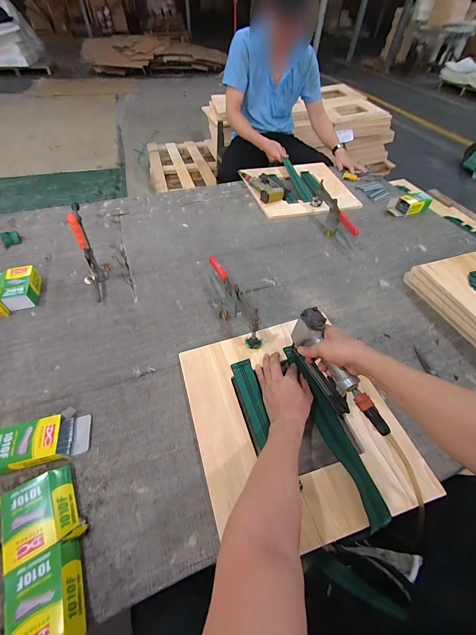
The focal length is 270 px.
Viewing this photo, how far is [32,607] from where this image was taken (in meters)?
0.362

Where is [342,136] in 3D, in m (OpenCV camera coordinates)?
(0.786, -1.362, 2.001)

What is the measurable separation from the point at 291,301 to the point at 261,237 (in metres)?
0.323

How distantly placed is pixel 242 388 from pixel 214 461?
0.155 meters

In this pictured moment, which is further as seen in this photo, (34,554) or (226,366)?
(226,366)

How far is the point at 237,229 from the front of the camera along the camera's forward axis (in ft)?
3.272

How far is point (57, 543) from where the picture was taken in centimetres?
40.2

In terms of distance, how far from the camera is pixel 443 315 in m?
0.740

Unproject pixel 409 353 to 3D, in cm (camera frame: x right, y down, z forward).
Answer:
(43.6, 9.2, 67.5)

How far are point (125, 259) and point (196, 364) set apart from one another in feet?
1.547

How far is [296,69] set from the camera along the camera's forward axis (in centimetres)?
129.6

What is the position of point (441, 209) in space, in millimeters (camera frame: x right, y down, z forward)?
(1229, -654, 1604)

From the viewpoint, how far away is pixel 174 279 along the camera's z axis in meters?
0.823

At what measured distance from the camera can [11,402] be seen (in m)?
0.566

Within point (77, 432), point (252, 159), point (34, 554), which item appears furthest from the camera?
point (252, 159)

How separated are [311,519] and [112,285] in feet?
2.446

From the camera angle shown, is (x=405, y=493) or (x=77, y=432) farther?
(x=77, y=432)

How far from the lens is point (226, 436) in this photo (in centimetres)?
52.4

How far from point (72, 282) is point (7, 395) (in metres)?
0.350

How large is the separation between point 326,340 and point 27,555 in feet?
1.925

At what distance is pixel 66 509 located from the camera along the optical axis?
437 mm

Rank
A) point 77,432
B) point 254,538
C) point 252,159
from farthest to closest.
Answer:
point 252,159, point 77,432, point 254,538

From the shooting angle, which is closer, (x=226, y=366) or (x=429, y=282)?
(x=226, y=366)
